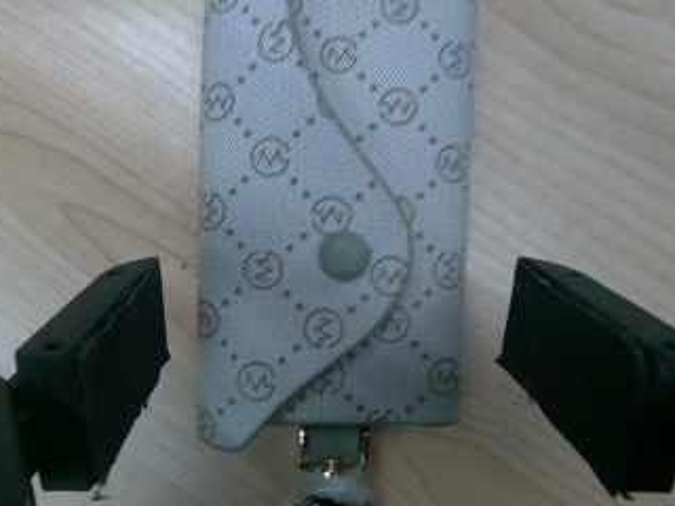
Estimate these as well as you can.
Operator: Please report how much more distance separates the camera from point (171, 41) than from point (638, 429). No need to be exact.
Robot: Around 2in.
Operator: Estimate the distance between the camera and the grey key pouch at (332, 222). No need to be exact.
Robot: Around 4in.
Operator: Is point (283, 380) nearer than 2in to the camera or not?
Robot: No.
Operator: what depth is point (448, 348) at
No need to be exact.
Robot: Around 4in.
